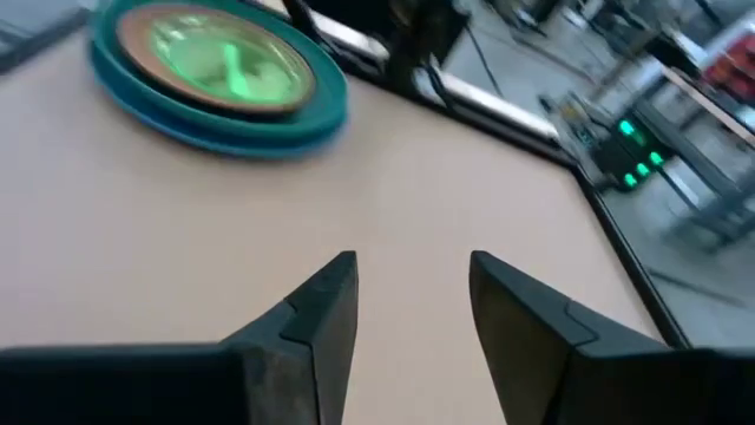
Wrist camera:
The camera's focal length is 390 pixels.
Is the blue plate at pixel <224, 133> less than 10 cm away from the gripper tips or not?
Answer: No.
